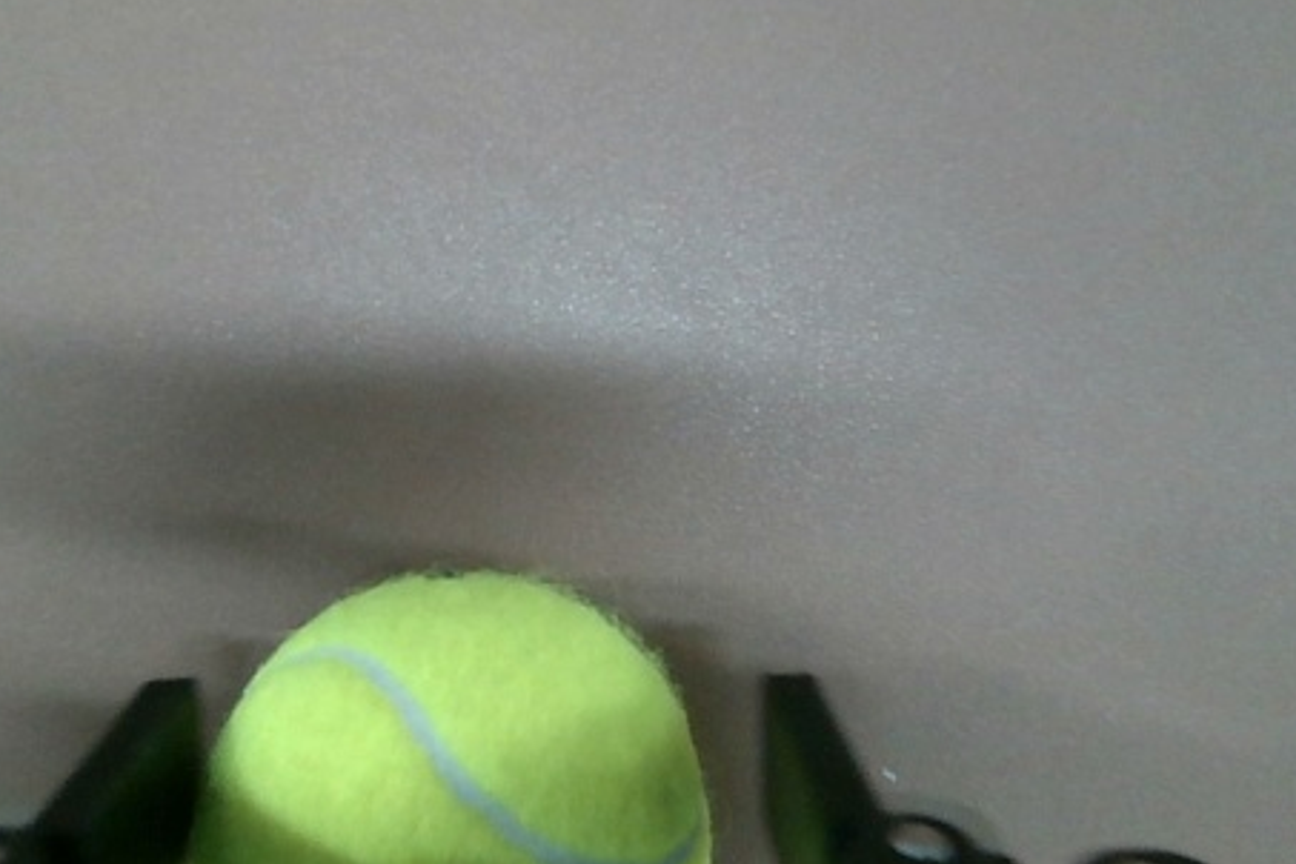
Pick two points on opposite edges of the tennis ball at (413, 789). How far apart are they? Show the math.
Physical span ~ 6.2 cm
Edges: (204, 789), (702, 789)
Span in the image = 702 - 204 = 498 px
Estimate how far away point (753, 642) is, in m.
0.18
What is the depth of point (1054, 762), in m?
0.18
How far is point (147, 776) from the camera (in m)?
0.14
